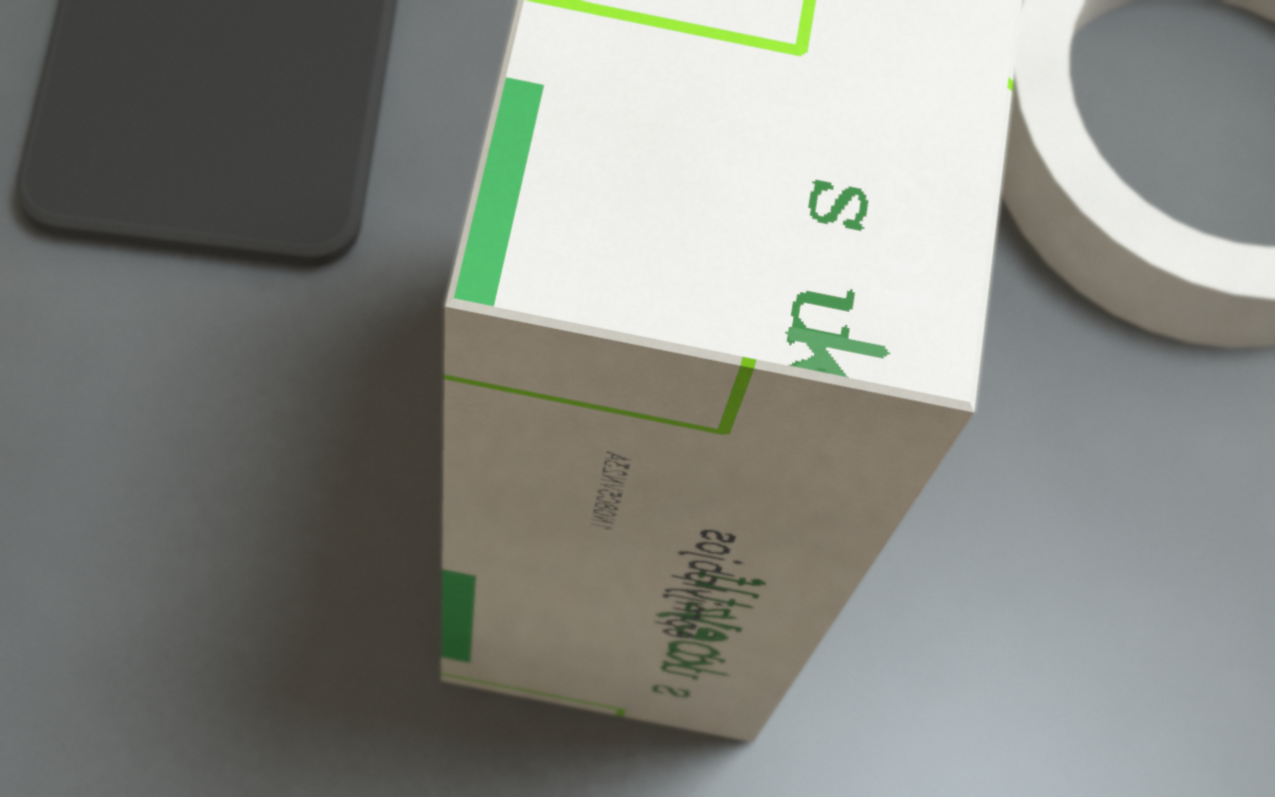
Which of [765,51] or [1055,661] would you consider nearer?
[765,51]

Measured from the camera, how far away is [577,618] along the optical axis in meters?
0.319

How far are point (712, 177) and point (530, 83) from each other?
0.079 feet

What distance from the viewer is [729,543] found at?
274 millimetres

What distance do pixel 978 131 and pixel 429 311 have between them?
0.188m

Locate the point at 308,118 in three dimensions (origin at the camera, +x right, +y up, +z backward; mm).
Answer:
(-68, 58, -407)

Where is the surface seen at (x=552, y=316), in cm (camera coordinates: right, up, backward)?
(-0.9, 0.9, -21.9)

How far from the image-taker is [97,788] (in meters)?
0.359

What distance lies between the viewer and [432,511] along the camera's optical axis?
385 millimetres

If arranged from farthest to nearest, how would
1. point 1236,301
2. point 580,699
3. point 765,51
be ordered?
point 1236,301, point 580,699, point 765,51

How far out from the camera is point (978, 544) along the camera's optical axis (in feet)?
1.291

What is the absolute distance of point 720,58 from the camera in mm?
234

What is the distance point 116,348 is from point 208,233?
2.9 cm

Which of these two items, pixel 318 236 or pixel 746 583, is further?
pixel 318 236

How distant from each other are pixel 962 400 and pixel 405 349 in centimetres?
19.7

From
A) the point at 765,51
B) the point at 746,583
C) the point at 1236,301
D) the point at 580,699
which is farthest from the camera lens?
the point at 1236,301

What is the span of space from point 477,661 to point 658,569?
0.076 meters

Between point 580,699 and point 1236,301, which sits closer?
point 580,699

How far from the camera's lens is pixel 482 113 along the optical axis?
42.0cm

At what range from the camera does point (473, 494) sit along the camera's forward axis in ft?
0.899

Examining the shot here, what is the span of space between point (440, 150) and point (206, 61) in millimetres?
51

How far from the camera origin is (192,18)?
413 mm

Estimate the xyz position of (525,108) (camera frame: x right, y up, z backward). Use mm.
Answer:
(-13, 34, -229)
